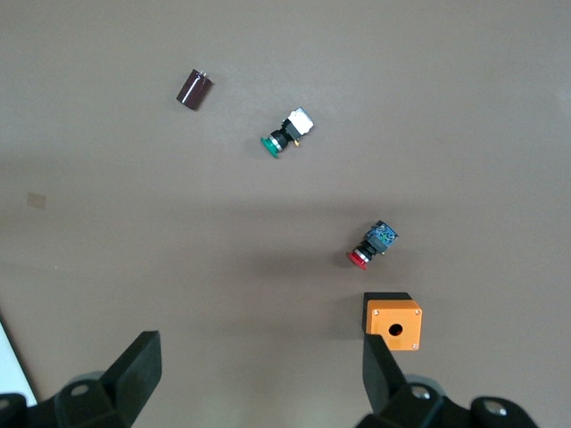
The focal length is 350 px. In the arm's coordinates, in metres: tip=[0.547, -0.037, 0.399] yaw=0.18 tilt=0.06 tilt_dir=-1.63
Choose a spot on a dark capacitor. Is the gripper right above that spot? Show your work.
Dark capacitor: pixel (197, 85)
Going straight down, the gripper lands at: (281, 210)
Error right in the image ≈ -0.118 m
Error up in the image ≈ 0.190 m
Image right, in the arm's axes = (cos(yaw), sin(yaw)) = (cos(0.18), sin(0.18)) = (0.984, 0.179)
Image up, in the arm's axes = (-sin(yaw), cos(yaw)) = (-0.179, 0.984)
Move = error right × image right + error up × image up = -0.118 × (0.984, 0.179) + 0.190 × (-0.179, 0.984) = (-0.150, 0.166) m
Target = tip + move = (0.547, -0.037) + (-0.150, 0.166) = (0.397, 0.129) m
Length of the move = √((-0.150)² + 0.166²) = 0.224 m
Lined up (within 0.02 m)? 0.224 ≥ 0.02, so no
